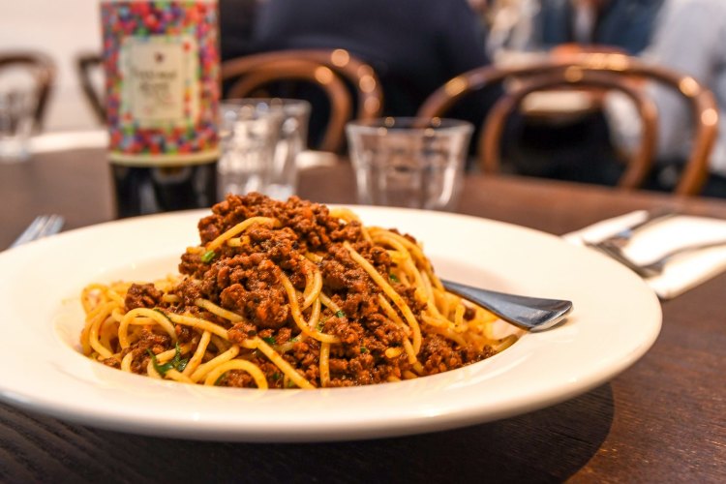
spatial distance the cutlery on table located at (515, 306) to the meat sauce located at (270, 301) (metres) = 0.127
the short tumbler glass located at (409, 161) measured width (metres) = 0.083
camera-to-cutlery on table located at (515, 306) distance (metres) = 0.583
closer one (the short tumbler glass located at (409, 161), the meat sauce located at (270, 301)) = meat sauce
